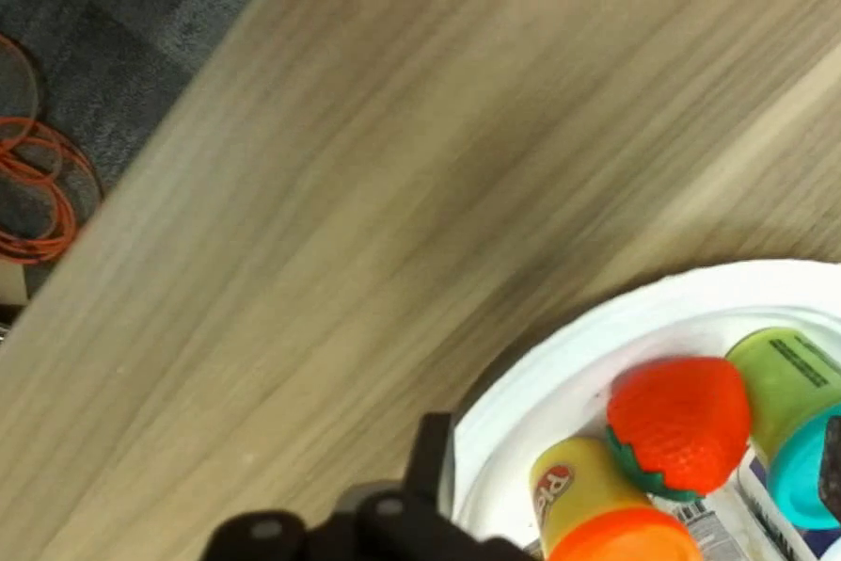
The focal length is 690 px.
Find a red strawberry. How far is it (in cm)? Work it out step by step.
Position in the image: (682, 415)
Edges: (678, 356), (678, 500)
Size in pixels = 500 − 356 = 144 px
True size ≈ 4.8 cm
Distance = focal length × true size ÷ size in pixels = 690 × 4.8 ÷ 144 = 23.0 cm
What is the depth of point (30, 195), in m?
1.16
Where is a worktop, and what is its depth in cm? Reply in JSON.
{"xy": [263, 311], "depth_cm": 20.3}
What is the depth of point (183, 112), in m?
0.17
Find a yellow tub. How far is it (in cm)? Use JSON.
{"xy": [579, 490], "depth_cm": 22.6}
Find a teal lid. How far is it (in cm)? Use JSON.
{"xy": [800, 473], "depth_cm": 21.2}
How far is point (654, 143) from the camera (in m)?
0.20
